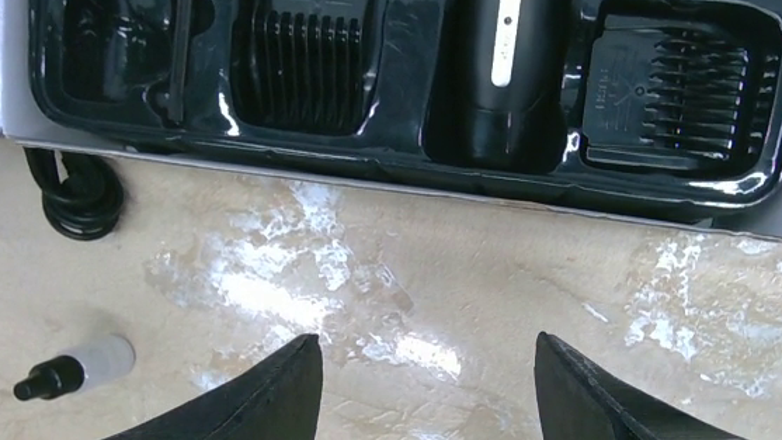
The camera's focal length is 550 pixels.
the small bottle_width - 1.8 cm
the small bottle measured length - 5.4 cm
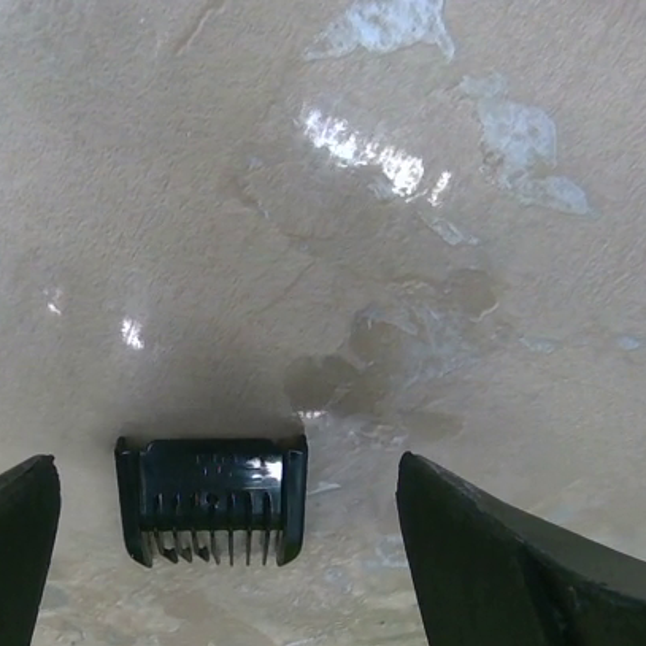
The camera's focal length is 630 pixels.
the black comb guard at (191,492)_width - 4.8 cm
